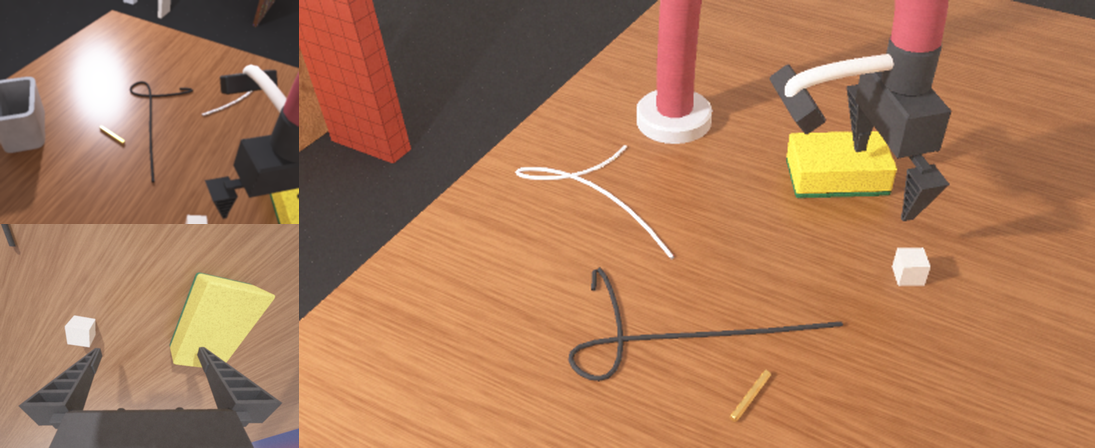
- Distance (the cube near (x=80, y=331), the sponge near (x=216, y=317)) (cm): 14.9
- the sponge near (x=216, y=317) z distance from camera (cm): 14.0
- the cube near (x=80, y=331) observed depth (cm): 16.0
